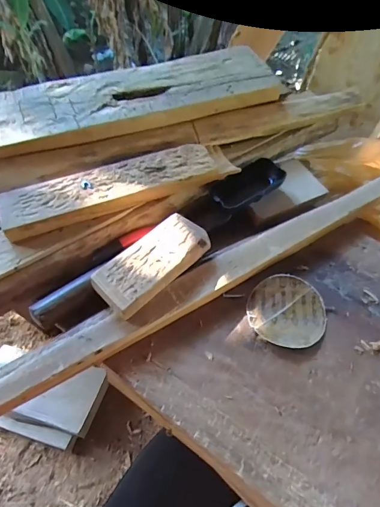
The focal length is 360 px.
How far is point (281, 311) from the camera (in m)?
0.417
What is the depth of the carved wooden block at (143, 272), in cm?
41.8
